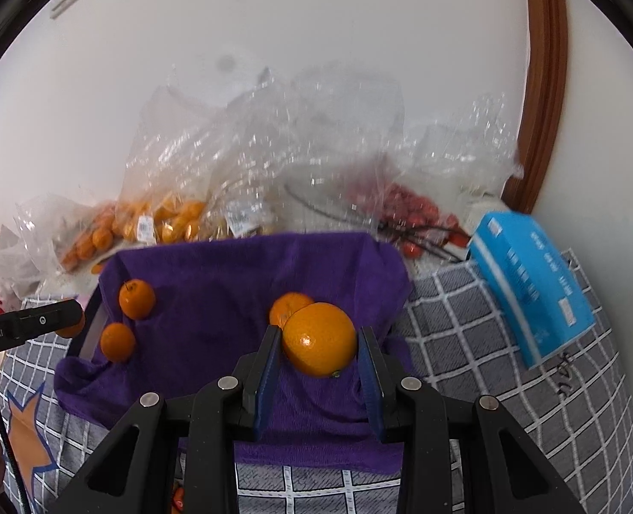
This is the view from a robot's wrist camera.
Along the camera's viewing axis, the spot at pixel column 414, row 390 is 71 millimetres out.
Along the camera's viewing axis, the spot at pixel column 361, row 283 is 241 millimetres out.
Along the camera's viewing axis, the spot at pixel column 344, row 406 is 172 millimetres out.
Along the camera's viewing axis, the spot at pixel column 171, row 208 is 329 millimetres out.
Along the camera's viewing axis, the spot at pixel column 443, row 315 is 226 millimetres out.
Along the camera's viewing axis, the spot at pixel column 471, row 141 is 280 millimetres out.
